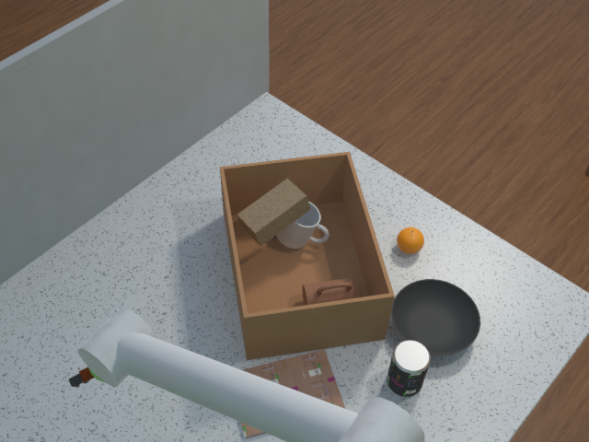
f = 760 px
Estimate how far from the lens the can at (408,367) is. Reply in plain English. The camera is 4.8 feet from the can at (408,367).
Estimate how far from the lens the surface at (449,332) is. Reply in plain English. The camera is 5.4 feet from the surface at (449,332).
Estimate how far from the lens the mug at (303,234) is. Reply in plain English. The camera is 5.6 feet from the mug at (303,234).
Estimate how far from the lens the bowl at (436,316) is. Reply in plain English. The camera is 5.5 feet from the bowl at (436,316).
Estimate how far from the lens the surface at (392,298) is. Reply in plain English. The camera is 4.9 feet from the surface at (392,298).
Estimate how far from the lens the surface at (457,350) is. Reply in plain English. The camera is 5.2 feet from the surface at (457,350).
